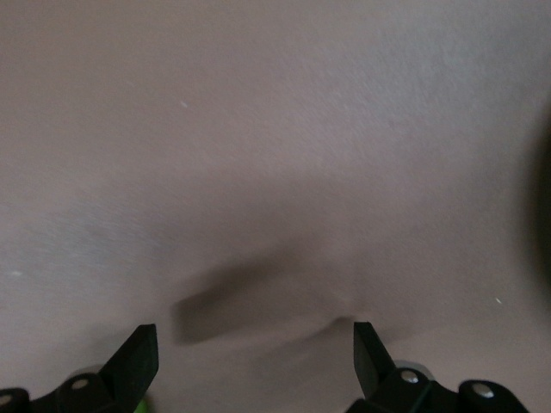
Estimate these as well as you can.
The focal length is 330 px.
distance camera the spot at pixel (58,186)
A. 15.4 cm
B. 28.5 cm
A
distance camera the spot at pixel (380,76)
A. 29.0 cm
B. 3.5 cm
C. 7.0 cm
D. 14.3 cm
D
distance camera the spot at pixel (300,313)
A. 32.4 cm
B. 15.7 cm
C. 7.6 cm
B
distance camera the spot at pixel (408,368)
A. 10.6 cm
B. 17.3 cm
A
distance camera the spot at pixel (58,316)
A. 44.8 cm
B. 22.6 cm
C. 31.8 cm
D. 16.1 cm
D
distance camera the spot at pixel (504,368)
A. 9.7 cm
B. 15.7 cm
B
